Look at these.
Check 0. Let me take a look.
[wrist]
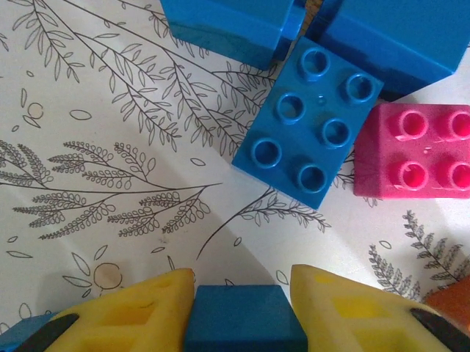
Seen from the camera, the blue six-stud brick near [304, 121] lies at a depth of 3.5 inches.
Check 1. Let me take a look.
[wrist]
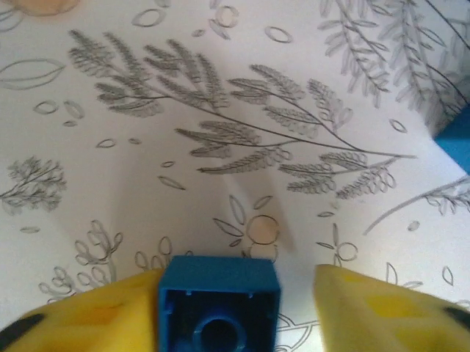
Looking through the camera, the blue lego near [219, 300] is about 3.1 inches away.
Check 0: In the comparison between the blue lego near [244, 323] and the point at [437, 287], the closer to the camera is the blue lego near [244, 323].
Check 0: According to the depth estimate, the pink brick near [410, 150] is 3.6 inches from the camera.
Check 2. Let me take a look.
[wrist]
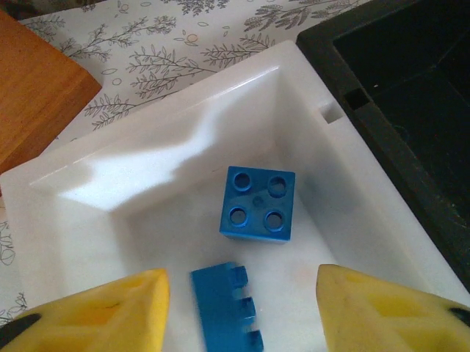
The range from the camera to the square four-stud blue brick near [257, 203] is 5.1 inches.
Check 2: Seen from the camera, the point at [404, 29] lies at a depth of 4.8 inches.
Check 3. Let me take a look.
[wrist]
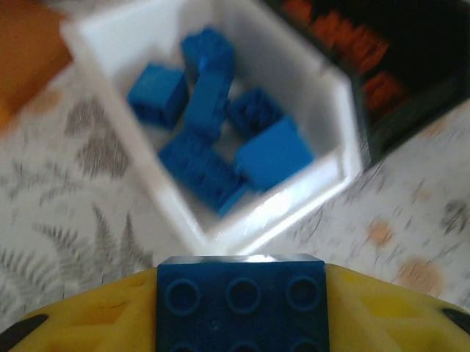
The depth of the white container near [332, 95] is 6.4 inches.
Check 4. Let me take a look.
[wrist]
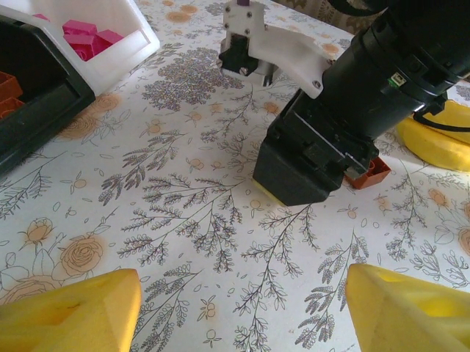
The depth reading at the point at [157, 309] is 7.3 inches.
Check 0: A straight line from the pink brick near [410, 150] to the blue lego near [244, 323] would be 2.9 inches long.
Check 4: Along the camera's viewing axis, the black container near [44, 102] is 9.2 inches out.
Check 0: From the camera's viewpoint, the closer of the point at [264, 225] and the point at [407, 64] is the point at [407, 64].
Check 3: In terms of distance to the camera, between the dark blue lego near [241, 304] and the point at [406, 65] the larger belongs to the point at [406, 65].
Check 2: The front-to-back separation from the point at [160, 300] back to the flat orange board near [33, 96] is 3.9 inches.
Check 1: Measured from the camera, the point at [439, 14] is 3.4 inches away.
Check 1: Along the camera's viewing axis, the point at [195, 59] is 3.4 inches out.
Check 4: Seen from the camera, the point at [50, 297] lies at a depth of 2.9 inches.
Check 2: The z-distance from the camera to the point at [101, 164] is 4.3 inches.
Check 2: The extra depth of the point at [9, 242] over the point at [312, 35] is 2.7 inches.
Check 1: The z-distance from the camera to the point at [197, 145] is 3.6 inches.
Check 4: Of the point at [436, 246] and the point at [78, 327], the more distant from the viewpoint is the point at [436, 246].
